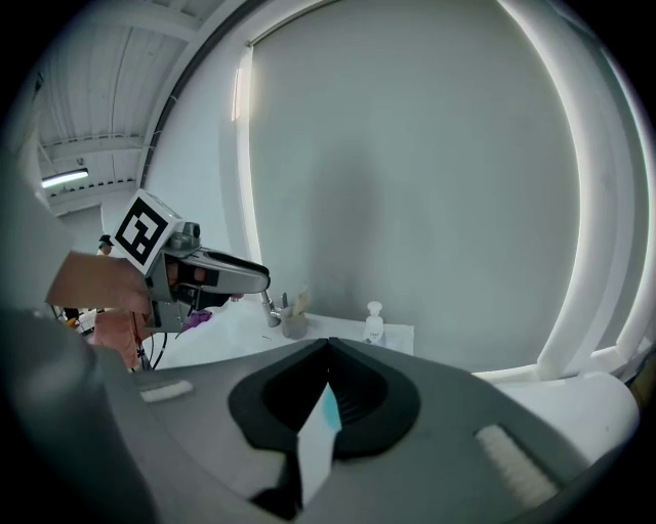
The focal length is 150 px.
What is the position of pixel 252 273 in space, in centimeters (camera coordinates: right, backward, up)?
(-8.7, -16.9, -1.5)

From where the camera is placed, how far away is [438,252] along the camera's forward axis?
45.8cm

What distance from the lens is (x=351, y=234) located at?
568 mm

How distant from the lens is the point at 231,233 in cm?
64.7

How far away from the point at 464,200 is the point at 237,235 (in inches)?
36.16

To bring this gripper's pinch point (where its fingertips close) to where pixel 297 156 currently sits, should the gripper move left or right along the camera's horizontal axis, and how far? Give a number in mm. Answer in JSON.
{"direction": "left", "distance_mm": 117}

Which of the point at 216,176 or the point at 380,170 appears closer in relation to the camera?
the point at 380,170

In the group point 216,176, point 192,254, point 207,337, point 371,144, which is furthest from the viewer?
point 216,176

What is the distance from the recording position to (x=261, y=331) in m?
0.544

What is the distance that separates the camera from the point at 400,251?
1.678ft

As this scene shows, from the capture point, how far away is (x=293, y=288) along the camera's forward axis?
0.760m

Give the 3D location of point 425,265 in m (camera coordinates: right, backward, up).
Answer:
(0.339, -0.487, -0.018)

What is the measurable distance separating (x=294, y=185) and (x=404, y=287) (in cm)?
59.4

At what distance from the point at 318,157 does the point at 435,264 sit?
580 millimetres

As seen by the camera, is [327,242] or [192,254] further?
[327,242]

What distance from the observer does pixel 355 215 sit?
541 millimetres

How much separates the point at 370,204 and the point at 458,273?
1.291ft

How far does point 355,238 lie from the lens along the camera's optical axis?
22.29 inches

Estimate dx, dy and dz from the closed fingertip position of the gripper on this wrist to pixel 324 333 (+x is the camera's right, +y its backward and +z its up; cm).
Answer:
(-0.6, -39.8, -19.7)

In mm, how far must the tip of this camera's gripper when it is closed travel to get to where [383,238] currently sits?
481

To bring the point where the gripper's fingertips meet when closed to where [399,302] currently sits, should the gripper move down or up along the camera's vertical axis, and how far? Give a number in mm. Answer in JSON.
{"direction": "down", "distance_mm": 110}

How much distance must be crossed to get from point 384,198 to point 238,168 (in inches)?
27.23

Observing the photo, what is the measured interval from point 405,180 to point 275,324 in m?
0.692

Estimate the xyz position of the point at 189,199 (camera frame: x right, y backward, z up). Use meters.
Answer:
(-0.828, -0.704, 0.367)

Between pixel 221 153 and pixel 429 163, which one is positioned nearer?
pixel 429 163

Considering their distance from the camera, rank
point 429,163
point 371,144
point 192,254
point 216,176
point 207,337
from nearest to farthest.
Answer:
point 192,254
point 429,163
point 371,144
point 207,337
point 216,176

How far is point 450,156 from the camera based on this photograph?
13.95 inches
